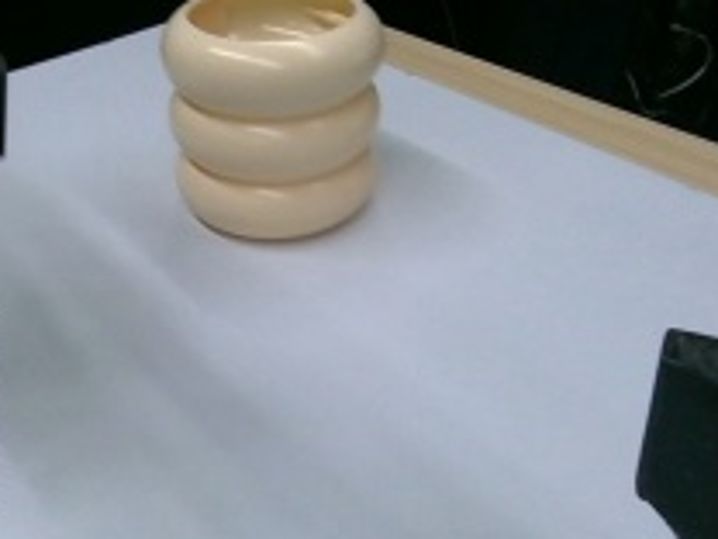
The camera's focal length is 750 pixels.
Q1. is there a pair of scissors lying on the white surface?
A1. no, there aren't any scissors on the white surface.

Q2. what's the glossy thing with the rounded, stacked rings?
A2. a cream ringed holder or cup

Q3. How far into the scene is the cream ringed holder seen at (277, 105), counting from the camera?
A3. around 31.8 cm

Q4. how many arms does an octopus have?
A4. an octopus has eight arms.

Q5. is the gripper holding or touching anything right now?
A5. it doesn't look like it's holding anything; its dark jaws are apart at the edges of the view.

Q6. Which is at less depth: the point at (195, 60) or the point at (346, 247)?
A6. the point at (195, 60)

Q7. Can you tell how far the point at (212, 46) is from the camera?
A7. around 31.0 cm

